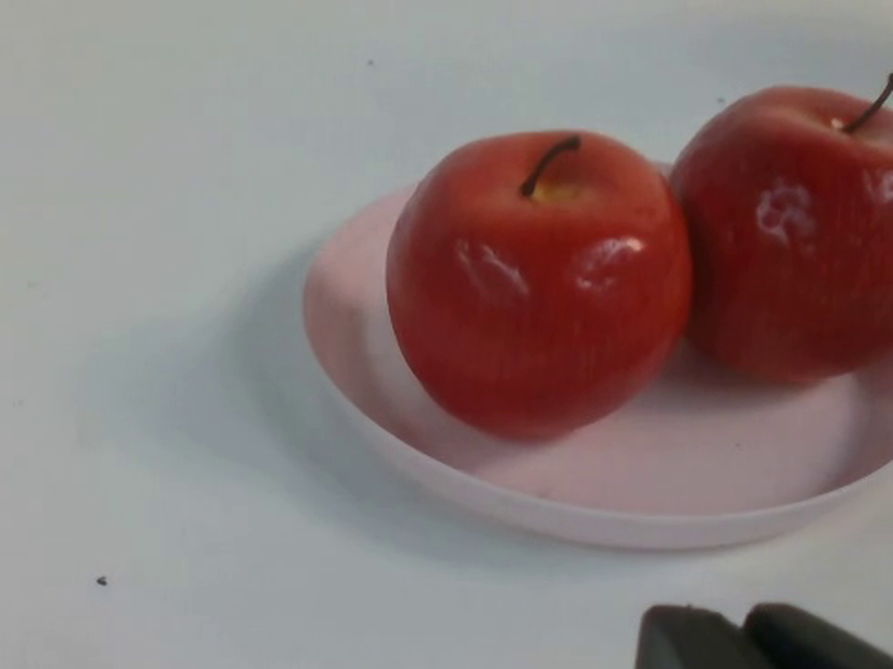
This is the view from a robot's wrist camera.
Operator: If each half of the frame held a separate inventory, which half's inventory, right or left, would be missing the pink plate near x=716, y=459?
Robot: left
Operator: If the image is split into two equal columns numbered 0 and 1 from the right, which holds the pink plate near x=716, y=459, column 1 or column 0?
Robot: column 0
